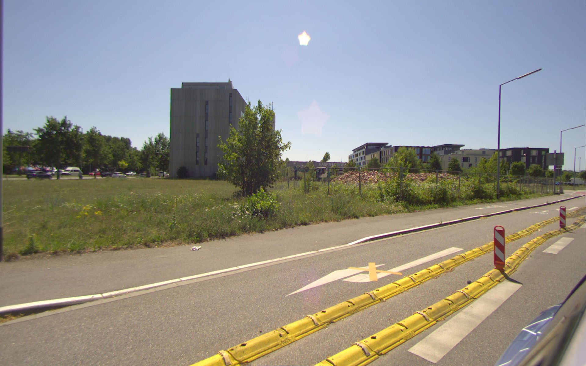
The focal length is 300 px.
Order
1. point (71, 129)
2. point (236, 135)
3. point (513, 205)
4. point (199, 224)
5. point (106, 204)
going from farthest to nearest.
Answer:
point (71, 129), point (513, 205), point (236, 135), point (106, 204), point (199, 224)

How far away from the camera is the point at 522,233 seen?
8.47 meters

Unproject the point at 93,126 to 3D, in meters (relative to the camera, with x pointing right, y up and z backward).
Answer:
(-39.59, 10.37, -61.25)

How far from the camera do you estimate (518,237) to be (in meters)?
7.99

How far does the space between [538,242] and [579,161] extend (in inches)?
2951

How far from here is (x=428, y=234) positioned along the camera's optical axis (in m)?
8.37

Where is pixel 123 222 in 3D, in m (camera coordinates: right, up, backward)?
(-4.38, -1.10, -8.00)

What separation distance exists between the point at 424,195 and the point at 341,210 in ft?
23.2

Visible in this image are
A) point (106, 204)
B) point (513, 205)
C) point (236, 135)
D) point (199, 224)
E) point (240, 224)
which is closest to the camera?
point (199, 224)

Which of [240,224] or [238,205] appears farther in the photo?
[238,205]

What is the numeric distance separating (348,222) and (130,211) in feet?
23.8

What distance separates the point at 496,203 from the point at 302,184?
13.4m

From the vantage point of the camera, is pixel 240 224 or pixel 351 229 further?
pixel 351 229

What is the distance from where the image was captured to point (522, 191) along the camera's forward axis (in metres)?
27.2

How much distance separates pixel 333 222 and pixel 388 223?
1.78m

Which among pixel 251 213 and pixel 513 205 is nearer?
pixel 251 213

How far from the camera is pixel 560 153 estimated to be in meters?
36.2

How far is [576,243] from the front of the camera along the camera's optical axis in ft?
24.2

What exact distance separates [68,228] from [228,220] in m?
3.55

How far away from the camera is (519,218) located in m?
12.5

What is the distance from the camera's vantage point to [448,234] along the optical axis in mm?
8436

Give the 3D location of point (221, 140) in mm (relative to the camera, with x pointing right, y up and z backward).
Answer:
(-3785, 2112, -16984)

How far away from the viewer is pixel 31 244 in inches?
210
